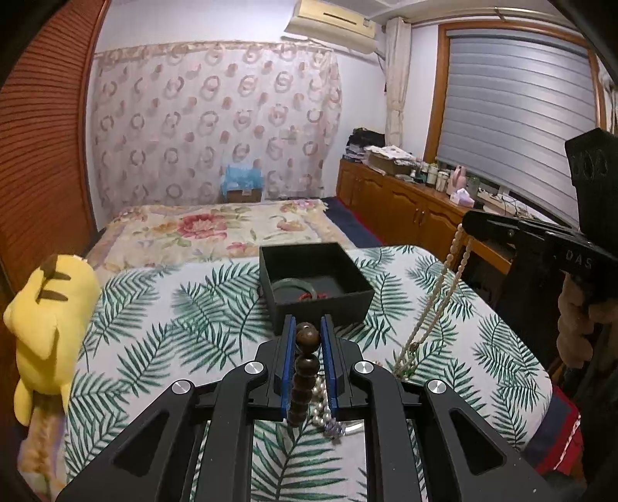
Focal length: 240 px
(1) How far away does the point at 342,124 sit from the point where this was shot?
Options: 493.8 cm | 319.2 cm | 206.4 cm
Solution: 206.4 cm
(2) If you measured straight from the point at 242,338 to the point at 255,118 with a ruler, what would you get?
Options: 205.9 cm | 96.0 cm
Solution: 205.9 cm
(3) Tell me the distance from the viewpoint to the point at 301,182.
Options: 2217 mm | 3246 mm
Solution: 2217 mm
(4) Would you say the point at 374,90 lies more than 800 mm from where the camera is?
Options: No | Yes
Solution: Yes
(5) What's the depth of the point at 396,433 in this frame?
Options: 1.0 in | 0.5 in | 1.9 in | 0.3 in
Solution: 1.9 in
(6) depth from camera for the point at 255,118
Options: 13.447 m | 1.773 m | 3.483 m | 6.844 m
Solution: 1.773 m
